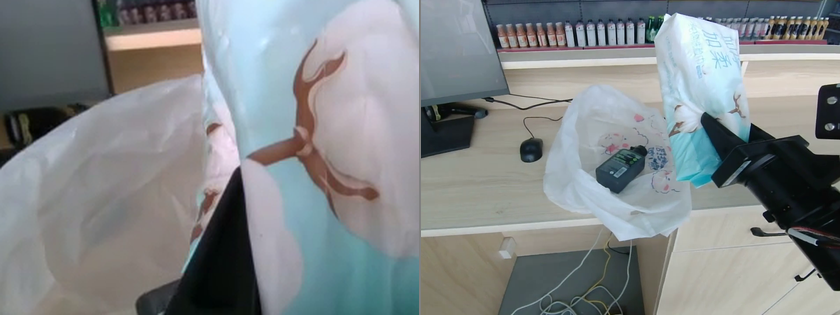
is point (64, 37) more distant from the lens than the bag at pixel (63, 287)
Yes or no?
yes
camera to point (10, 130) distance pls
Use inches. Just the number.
33.4
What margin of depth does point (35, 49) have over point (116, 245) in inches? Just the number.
9.7
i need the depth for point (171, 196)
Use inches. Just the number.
18.8
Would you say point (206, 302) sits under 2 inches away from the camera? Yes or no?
no
